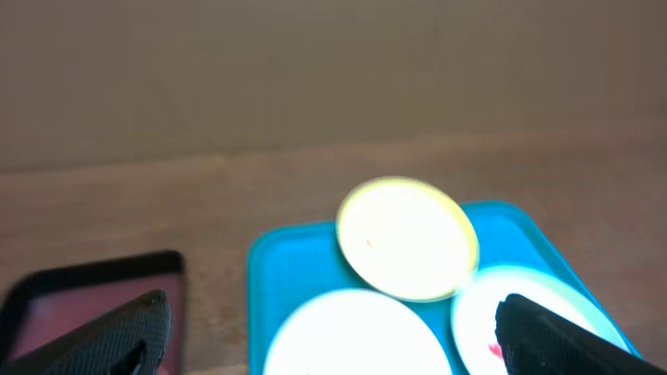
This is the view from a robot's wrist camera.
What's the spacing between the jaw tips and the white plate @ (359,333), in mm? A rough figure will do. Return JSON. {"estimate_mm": 315}
